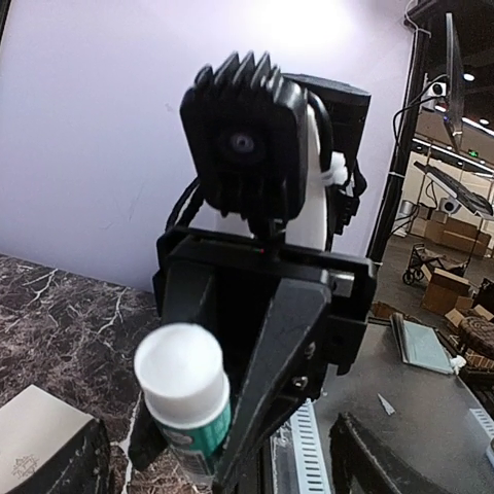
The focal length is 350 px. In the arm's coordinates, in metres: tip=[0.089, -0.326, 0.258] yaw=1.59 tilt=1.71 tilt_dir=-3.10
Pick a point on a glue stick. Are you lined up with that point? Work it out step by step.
Glue stick: at (179, 373)
Going straight down, the gripper lands at: (221, 437)
Offset right in the image ≈ -0.015 m
Offset up in the image ≈ -0.007 m (as if seen from straight overhead; perspective puts the point's pixel above the landing spot)
Image right, in the arm's axes = (cos(yaw), sin(yaw)) = (cos(1.59), sin(1.59)) = (-0.019, 1.000)
Image up, in the arm's axes = (-sin(yaw), cos(yaw)) = (-1.000, -0.019)
Move = offset right * image right + offset up * image up = -0.015 * (-0.019, 1.000) + (-0.007) * (-1.000, -0.019) = (0.007, -0.015) m
New position = tip + move = (0.089, -0.326) + (0.007, -0.015) = (0.096, -0.341) m
Distance to move = sqrt(0.007^2 + (-0.015)^2) = 0.017 m
Lined up (within 0.02 m)? 0.017 < 0.02, so yes
